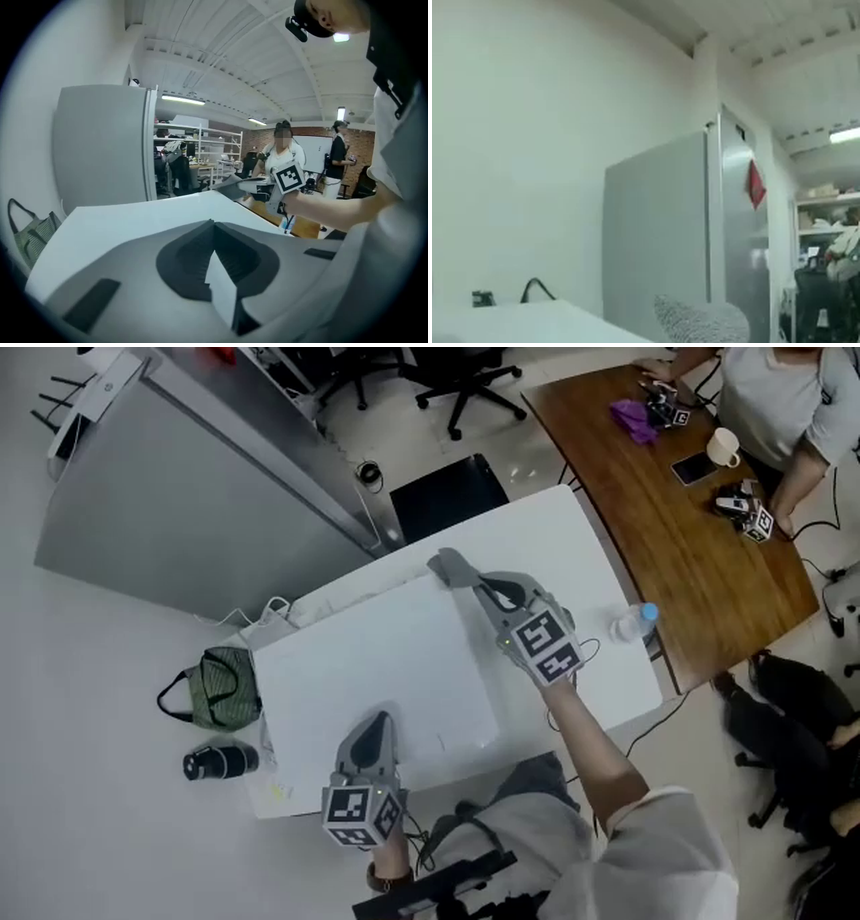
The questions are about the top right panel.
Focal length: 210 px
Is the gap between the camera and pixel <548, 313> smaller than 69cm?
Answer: Yep
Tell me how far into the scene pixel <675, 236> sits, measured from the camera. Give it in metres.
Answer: Depth: 0.651m.
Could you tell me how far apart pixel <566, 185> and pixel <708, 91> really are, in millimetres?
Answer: Estimated: 1257mm.
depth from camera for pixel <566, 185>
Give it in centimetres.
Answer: The depth is 107.7cm.
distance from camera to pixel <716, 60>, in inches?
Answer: About 69.0in.
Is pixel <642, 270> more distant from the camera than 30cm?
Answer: Yep
